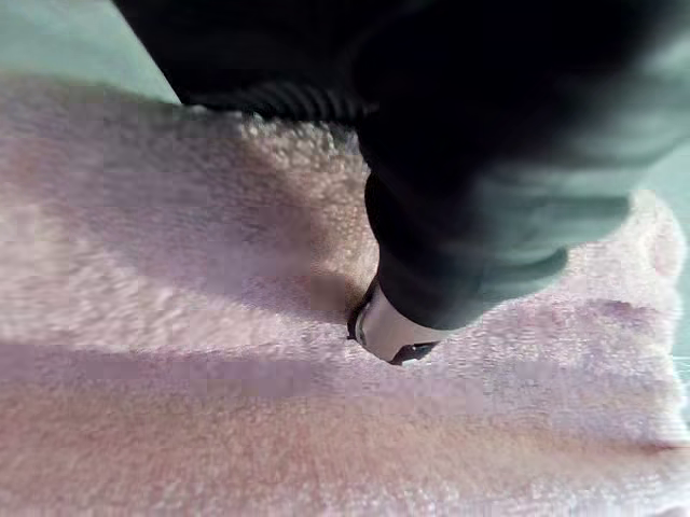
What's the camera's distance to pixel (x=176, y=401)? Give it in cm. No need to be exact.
11

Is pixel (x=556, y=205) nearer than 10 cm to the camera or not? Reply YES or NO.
YES.

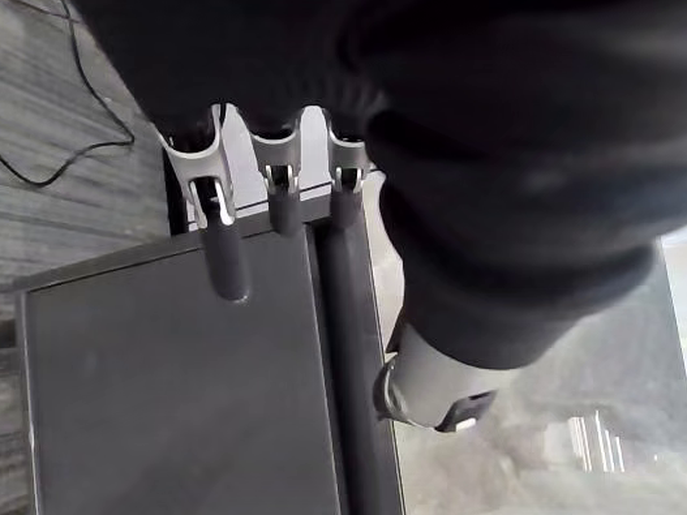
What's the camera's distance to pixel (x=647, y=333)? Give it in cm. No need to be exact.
19

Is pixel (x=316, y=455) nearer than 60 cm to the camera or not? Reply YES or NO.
YES.

